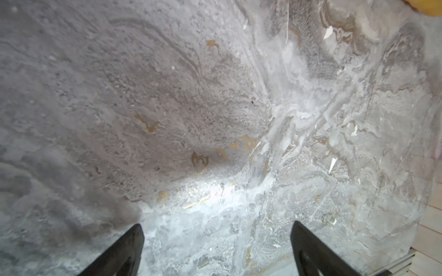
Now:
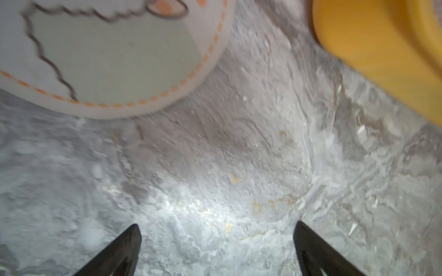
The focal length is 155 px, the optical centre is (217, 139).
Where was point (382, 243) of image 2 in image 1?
[365, 173]
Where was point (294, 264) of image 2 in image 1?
[269, 220]
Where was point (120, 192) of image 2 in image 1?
out of view
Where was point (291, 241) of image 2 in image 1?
[259, 194]
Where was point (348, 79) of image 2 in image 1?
out of view
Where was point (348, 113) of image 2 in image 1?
[308, 7]
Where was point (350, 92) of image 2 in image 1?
out of view
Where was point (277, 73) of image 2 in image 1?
out of view
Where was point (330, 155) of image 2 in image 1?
[291, 74]
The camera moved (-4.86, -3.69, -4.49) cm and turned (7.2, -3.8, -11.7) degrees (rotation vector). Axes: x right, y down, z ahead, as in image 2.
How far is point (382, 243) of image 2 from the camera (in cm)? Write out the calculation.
Match in image 1: (365, 173)
Lens distortion: small, but non-square pixels can throw off triangulation
Estimated depth: about 24.4 cm
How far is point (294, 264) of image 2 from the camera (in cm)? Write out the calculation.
Match in image 1: (269, 220)
Lens distortion: small, but non-square pixels can throw off triangulation
Estimated depth: about 18.7 cm
